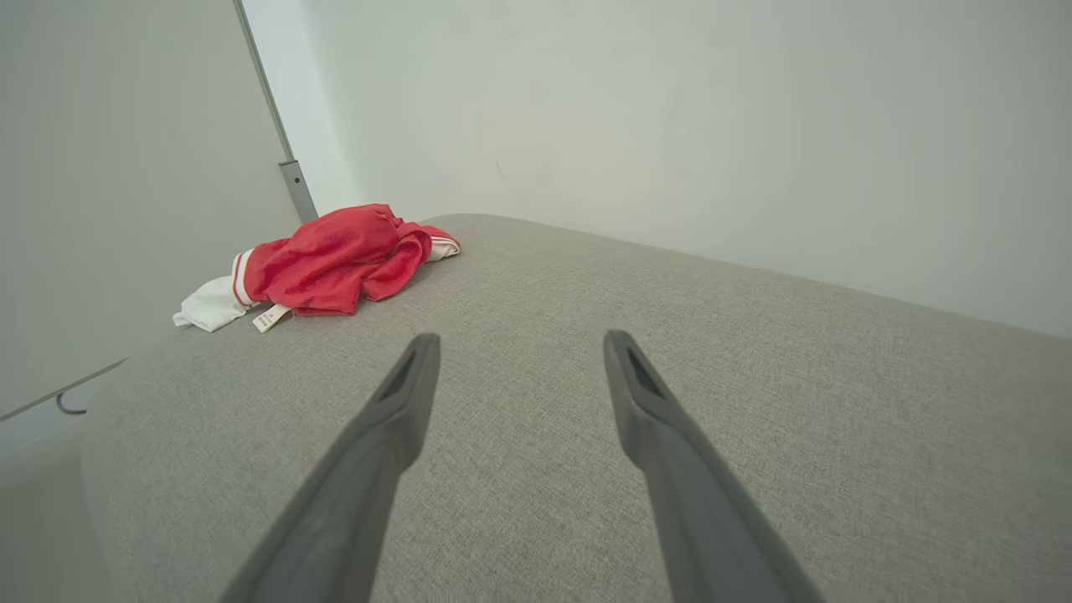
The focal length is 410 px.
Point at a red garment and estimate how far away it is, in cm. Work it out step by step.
Location: (355, 252)
Endpoints: (321, 217), (358, 298)
Size in pixels = √((358 − 321)² + (298 − 217)²) = 89 px
Actual size ≈ 8.4 cm
Depth = focal length × actual size ÷ size in pixels = 410 × 8.4 ÷ 89 = 38.7 cm
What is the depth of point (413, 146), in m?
0.854
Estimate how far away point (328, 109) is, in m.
0.990
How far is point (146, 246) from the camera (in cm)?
80.9
